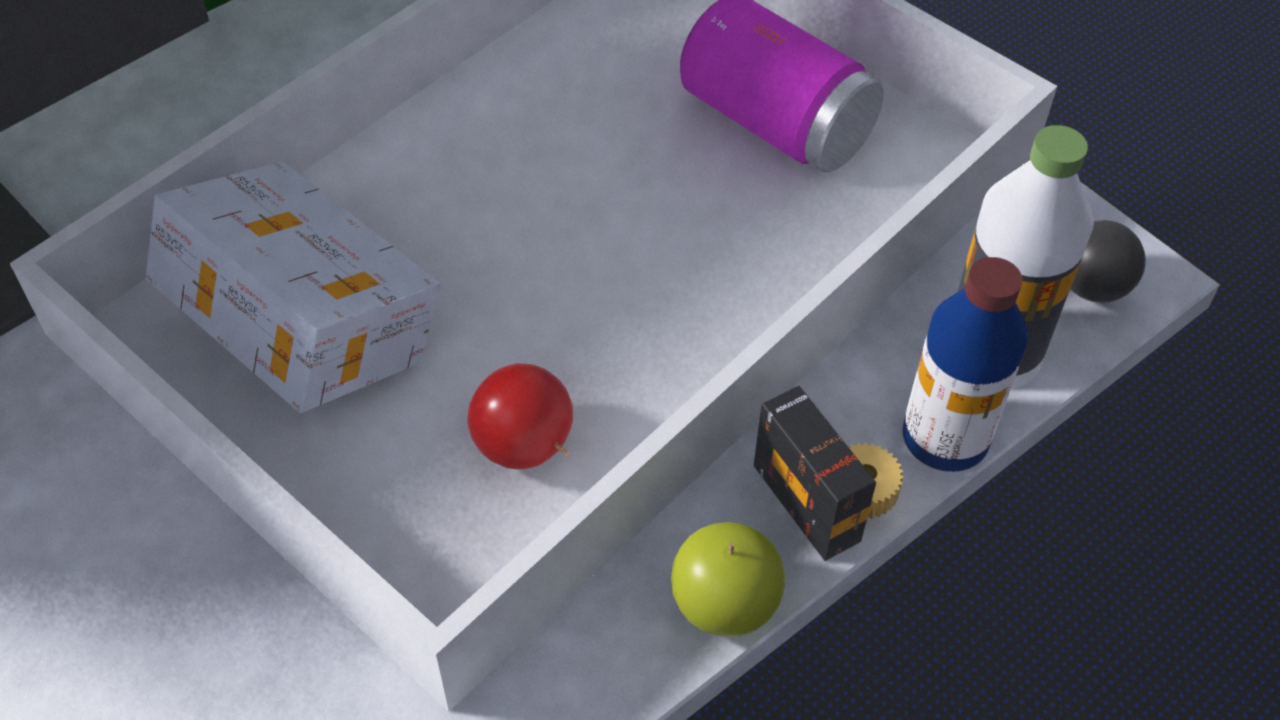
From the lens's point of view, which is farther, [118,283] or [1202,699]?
[1202,699]

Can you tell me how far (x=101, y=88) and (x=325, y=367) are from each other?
0.40m

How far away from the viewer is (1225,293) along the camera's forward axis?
224.6 cm

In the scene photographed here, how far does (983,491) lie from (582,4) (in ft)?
3.51

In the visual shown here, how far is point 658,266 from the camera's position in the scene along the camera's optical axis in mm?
1055

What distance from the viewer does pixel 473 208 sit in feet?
3.56

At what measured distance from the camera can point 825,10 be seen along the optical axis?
3.832ft

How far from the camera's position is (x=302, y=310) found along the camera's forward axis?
901 mm

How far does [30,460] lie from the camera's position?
957 millimetres

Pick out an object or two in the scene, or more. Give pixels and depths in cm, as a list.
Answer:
- box (290, 283): 91.9 cm
- bottle (967, 369): 87.3 cm

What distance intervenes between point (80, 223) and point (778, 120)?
1.578ft

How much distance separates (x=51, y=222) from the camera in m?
1.08

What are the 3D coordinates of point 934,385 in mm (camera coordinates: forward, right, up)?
(903, 178, -15)

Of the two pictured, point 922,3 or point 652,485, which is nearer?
point 652,485

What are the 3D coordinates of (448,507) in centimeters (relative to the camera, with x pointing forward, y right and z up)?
(93.6, -12.0, -9.2)

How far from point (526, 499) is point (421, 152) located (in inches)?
12.44

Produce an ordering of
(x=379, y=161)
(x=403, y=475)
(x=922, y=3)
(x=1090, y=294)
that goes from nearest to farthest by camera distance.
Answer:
(x=403, y=475) < (x=1090, y=294) < (x=379, y=161) < (x=922, y=3)

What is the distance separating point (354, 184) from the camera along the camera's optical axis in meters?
1.10
